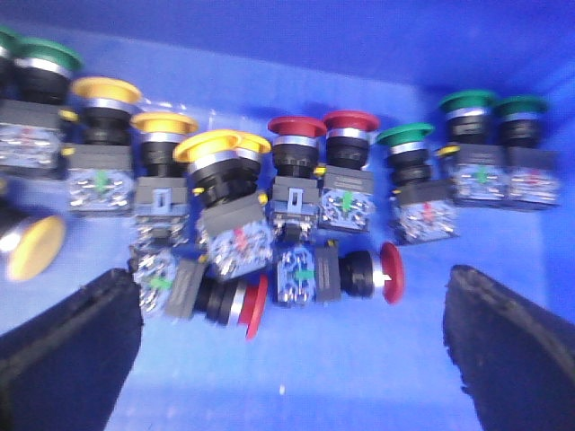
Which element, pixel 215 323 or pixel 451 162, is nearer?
pixel 215 323

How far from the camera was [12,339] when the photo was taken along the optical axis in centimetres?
6.6

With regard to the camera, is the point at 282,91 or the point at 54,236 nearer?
the point at 54,236

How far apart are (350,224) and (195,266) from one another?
0.097 meters

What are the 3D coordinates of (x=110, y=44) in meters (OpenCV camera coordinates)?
(-0.118, -0.100, 0.294)

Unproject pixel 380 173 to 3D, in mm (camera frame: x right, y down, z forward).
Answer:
(64, -15, 304)

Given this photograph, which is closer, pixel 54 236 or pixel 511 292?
pixel 511 292

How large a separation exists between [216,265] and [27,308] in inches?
4.50

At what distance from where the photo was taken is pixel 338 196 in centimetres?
27.4

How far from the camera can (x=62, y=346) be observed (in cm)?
7.0

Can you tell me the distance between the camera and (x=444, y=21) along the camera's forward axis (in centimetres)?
26.0

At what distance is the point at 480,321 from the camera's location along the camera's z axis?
0.281 feet

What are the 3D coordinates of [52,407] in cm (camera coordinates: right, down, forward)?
(-3.7, 3.3, 6.9)

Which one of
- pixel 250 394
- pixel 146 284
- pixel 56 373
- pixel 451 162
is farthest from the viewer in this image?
pixel 451 162

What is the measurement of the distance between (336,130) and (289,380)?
0.157 meters

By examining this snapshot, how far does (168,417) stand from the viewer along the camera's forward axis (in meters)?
0.252

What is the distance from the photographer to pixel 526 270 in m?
0.310

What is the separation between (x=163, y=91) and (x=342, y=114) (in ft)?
0.392

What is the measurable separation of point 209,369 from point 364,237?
127 mm

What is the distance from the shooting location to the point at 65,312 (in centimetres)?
7.5

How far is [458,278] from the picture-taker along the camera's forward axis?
9.3 cm

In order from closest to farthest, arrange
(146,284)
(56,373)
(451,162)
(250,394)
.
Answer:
(56,373) → (146,284) → (250,394) → (451,162)

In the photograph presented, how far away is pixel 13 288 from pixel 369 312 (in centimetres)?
21.1
